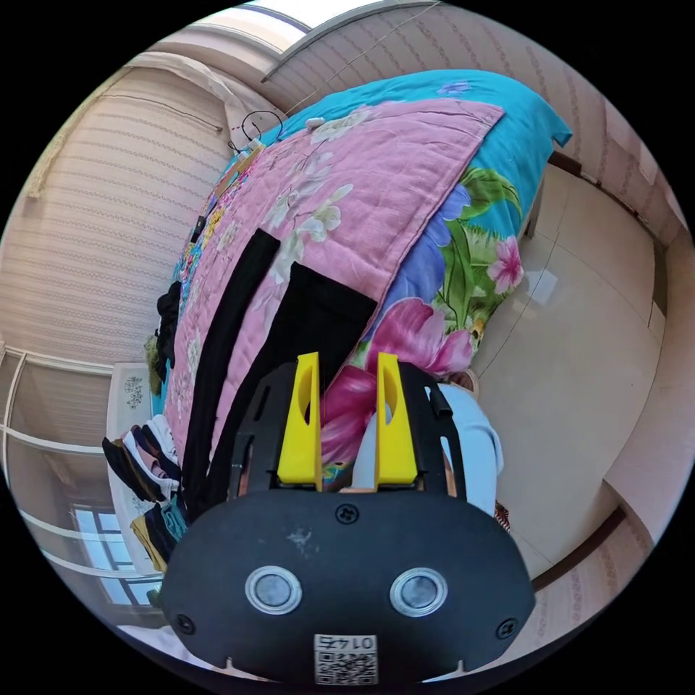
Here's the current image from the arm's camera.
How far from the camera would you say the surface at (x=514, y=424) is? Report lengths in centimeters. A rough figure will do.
Roughly 44 centimeters.

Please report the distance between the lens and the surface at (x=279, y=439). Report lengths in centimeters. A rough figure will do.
Roughly 7 centimeters.

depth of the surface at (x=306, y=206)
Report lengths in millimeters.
Roughly 235 millimeters.

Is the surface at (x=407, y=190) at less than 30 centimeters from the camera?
Yes.

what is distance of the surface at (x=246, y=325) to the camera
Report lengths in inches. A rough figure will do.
Roughly 11 inches.

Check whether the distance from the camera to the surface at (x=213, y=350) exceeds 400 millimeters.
No.

